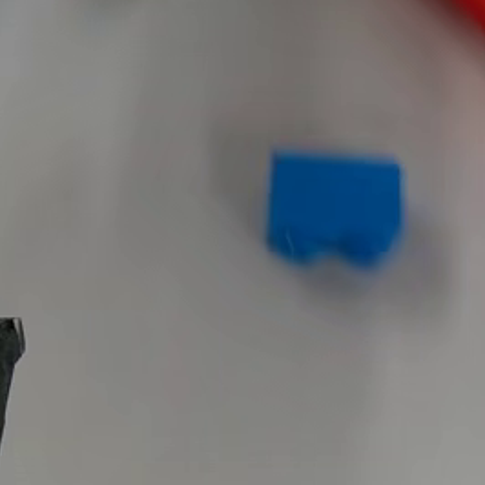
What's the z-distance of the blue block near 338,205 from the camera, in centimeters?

About 16.7 centimeters.

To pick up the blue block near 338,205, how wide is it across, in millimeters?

Looks like 31 millimeters.

